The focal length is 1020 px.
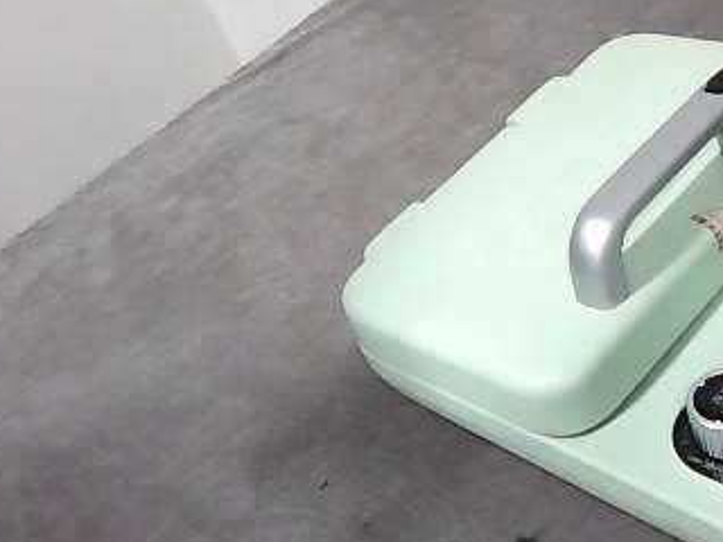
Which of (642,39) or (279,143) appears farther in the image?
(279,143)

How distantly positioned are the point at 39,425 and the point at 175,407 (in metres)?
0.104

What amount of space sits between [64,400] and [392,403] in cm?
25.0

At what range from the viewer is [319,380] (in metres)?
0.608

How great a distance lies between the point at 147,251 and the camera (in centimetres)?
80.5

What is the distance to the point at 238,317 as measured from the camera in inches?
27.21

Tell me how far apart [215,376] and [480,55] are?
0.358 m

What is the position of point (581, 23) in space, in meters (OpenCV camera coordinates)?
(0.175, -0.197, 0.810)

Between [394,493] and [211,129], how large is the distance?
1.624ft

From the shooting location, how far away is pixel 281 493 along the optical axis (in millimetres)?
552

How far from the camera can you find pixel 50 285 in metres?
0.825

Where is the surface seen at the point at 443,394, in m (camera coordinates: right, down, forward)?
(0.039, 0.058, 0.477)

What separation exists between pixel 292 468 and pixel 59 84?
1088 mm

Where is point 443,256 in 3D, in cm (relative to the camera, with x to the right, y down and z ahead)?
(4.0, -0.7, 50.3)

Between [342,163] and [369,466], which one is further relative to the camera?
[342,163]

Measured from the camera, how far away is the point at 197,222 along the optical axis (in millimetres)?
810

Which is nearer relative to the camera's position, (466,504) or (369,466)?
(466,504)

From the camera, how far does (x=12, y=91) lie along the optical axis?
147.9 centimetres

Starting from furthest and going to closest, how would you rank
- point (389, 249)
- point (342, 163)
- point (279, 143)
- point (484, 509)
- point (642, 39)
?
point (279, 143)
point (342, 163)
point (642, 39)
point (389, 249)
point (484, 509)

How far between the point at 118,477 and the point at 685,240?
1.191ft

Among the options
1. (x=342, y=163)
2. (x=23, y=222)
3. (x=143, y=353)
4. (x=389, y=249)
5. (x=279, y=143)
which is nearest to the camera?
(x=389, y=249)

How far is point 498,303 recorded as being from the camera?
46.0 cm

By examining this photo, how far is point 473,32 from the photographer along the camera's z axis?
87.4cm
